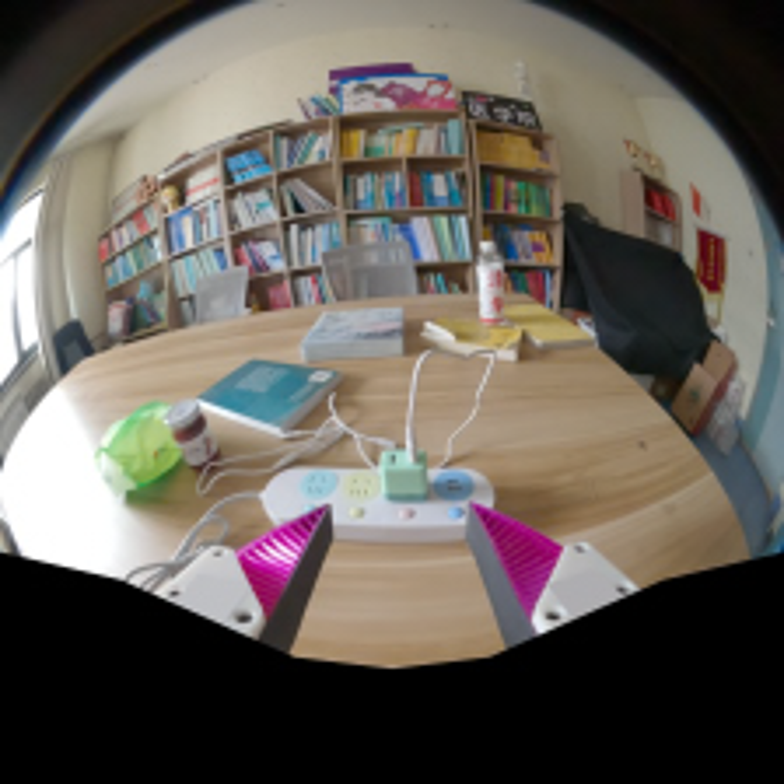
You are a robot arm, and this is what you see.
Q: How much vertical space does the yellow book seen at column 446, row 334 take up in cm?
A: 4.0 centimetres
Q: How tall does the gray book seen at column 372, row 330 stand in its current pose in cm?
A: 4.5 centimetres
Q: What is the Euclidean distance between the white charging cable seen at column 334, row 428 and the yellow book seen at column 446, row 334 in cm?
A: 31.5 centimetres
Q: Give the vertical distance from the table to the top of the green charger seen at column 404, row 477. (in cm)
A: 7.7 centimetres
